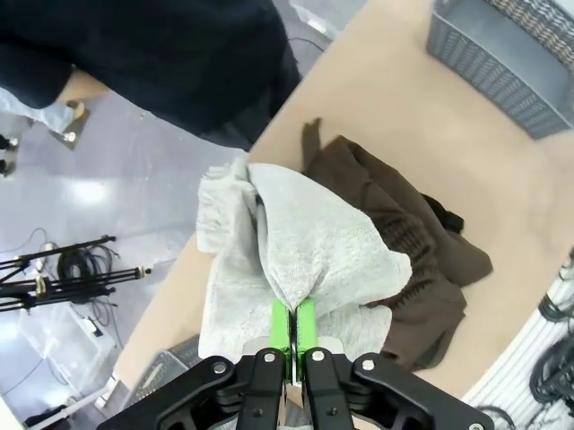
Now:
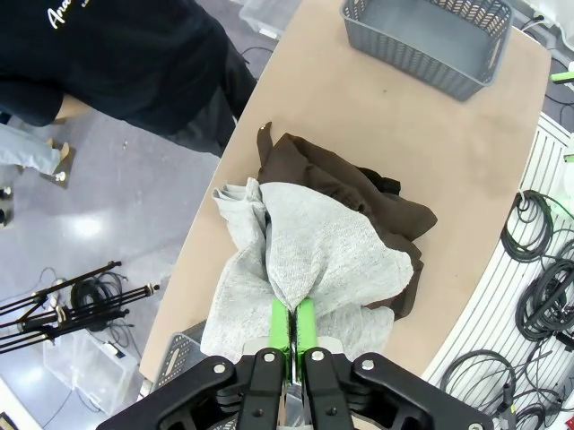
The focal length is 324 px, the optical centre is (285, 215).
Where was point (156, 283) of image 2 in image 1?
[148, 267]
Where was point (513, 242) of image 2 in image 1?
[547, 299]
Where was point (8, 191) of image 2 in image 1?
[14, 142]
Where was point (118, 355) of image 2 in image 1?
[96, 333]
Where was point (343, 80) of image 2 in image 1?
[413, 87]
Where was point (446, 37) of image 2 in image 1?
[527, 65]
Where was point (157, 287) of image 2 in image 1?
[149, 271]
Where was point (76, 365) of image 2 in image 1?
[52, 332]
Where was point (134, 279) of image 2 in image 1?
[126, 258]
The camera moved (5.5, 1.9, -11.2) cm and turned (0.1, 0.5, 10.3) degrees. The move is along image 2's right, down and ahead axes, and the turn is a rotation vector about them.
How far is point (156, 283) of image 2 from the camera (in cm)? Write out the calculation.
In image 1: (148, 267)
Lens distortion: too large to triangulate
Depth by eye ≈ 170.1 cm
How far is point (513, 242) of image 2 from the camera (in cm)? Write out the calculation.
In image 1: (547, 299)
Lens distortion: too large to triangulate
Depth by eye ≈ 66.9 cm
